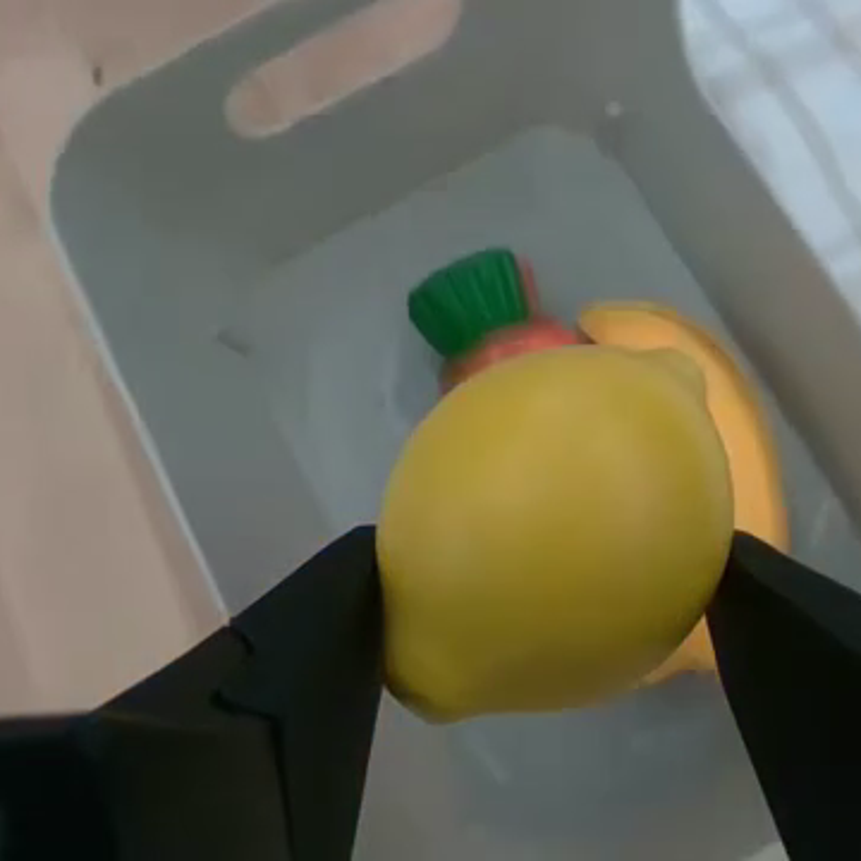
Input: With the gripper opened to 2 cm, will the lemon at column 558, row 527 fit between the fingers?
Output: No.
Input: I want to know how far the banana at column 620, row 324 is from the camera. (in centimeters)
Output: Approximately 18.9 cm.
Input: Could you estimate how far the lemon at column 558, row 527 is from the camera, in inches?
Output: Approximately 2.9 in.
